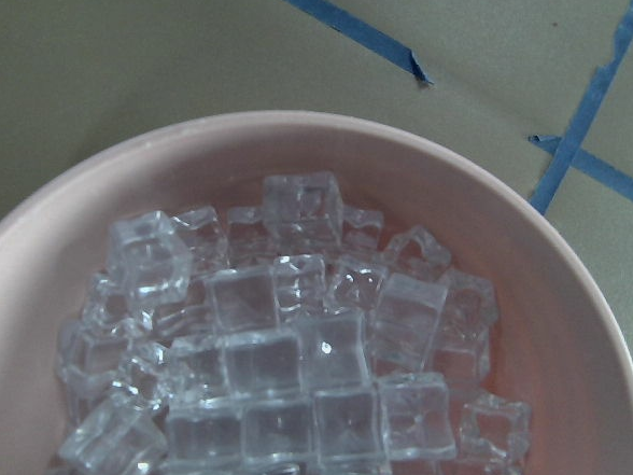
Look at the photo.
Measured in 3D, the distance from the surface at x=533, y=431 to the surface at x=17, y=310 is 176 millimeters.
The surface at x=17, y=310 sits 148 millimeters from the camera.
Seen from the camera, of the surface at x=631, y=297 and the surface at x=533, y=431 the further one is the surface at x=631, y=297.
The vector from the surface at x=445, y=240 to the surface at x=269, y=242 has a length of 63 millimeters.
From the lens, the surface at x=71, y=196 is about 128 millimeters away.
The surface at x=445, y=240 appears at a camera distance of 179 millimeters.
Comparing the surface at x=297, y=120 with the surface at x=269, y=242, the nearer to the camera is the surface at x=297, y=120.
